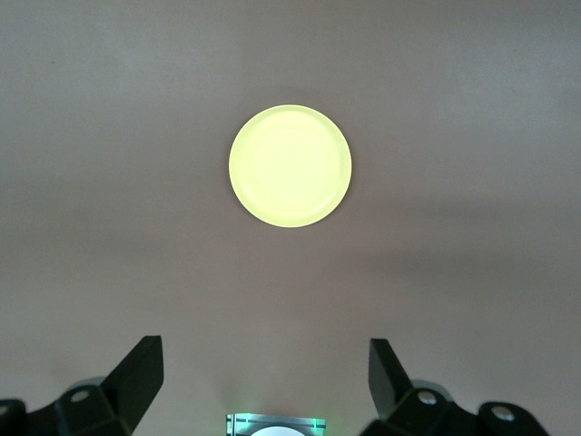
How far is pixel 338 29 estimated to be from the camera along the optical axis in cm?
48.6

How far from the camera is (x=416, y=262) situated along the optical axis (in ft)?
1.896

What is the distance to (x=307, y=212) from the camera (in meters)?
0.556

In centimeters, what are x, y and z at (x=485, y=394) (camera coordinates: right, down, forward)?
(35.6, 32.4, 64.4)

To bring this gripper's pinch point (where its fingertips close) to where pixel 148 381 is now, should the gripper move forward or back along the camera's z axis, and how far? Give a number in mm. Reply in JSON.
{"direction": "back", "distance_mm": 29}

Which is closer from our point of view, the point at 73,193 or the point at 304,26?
the point at 304,26

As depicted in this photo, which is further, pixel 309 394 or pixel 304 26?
pixel 309 394

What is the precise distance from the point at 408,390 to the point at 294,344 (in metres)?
0.542

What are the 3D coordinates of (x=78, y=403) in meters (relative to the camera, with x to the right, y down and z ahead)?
(-0.063, 0.054, 0.102)

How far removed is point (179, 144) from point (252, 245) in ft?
0.640

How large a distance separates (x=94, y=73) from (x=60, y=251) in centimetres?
29.8

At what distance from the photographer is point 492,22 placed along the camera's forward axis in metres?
0.479

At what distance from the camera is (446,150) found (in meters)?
0.528

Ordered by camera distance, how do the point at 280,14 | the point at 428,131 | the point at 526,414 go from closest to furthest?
the point at 526,414, the point at 280,14, the point at 428,131

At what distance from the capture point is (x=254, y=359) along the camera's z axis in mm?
637

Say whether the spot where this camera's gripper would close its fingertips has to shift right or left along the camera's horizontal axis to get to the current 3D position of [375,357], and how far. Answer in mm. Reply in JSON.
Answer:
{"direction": "right", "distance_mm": 42}

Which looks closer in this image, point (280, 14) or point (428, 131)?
point (280, 14)

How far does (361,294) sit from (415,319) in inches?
4.17

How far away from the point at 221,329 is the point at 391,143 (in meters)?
0.425

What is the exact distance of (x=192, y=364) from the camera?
645mm

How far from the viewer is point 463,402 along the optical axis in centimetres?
65.0

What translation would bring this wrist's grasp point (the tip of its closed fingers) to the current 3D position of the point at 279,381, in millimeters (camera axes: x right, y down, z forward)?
(-15, 240, 486)

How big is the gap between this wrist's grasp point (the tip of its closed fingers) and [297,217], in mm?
398

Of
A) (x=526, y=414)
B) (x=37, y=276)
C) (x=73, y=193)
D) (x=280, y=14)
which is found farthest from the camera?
(x=37, y=276)

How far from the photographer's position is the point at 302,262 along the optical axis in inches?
22.98

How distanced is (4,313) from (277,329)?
1.610 feet

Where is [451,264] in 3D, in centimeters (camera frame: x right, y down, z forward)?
(26.2, 7.5, 57.8)
